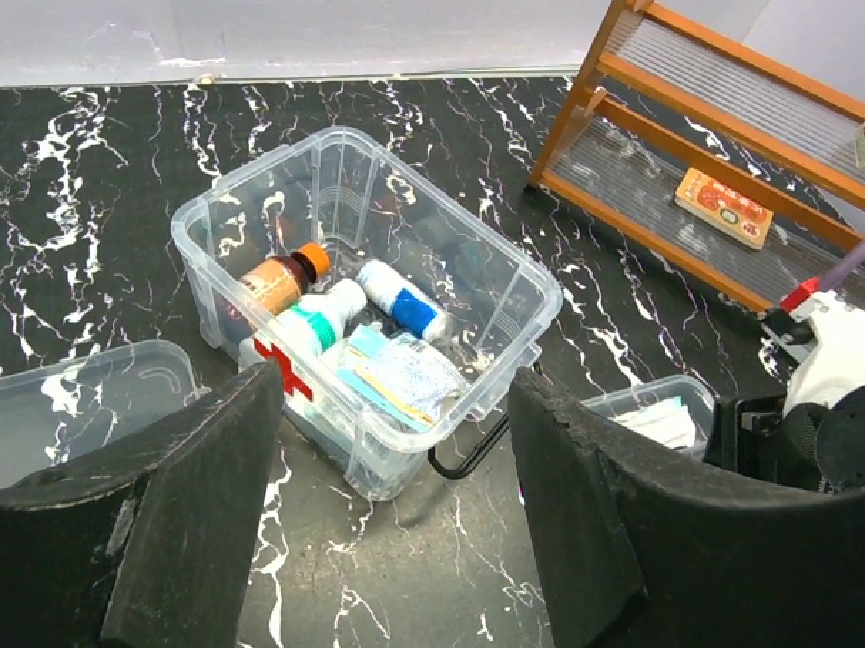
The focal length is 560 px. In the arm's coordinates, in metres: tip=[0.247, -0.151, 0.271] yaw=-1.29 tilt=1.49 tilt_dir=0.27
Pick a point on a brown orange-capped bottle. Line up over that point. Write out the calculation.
Brown orange-capped bottle: at (281, 278)
Spot straight below the gripper: (319, 568)
Gap right in the image ≈ -0.049 m
Gap up in the image ≈ 0.194 m
Image right, in the arm's axes = (cos(yaw), sin(yaw)) = (cos(-1.29), sin(-1.29)) = (0.277, -0.961)
Image up, in the arm's axes = (-sin(yaw), cos(yaw)) = (0.961, 0.277)
Move = gap right * image right + gap up * image up = -0.049 * (0.277, -0.961) + 0.194 * (0.961, 0.277) = (0.173, 0.101) m
Goal = tip + move = (0.247, -0.151) + (0.173, 0.101) = (0.420, -0.050) m
Distance to move = sqrt(0.173^2 + 0.101^2) = 0.200 m
Already lined up (within 0.02 m)? 0.200 >= 0.02, so no
